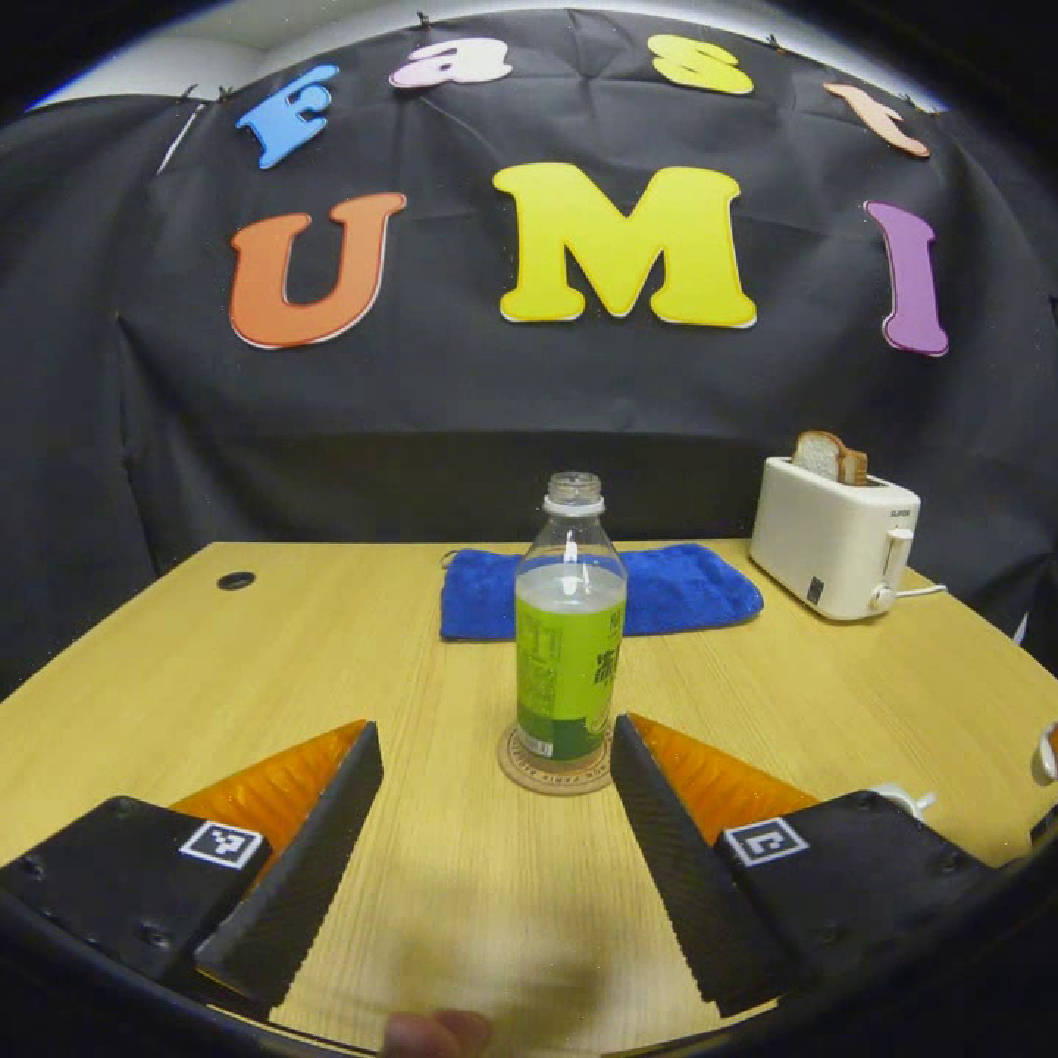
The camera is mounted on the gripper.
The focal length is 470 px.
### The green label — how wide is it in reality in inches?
Approximately 2.0 in.

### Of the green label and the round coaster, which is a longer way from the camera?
The round coaster.

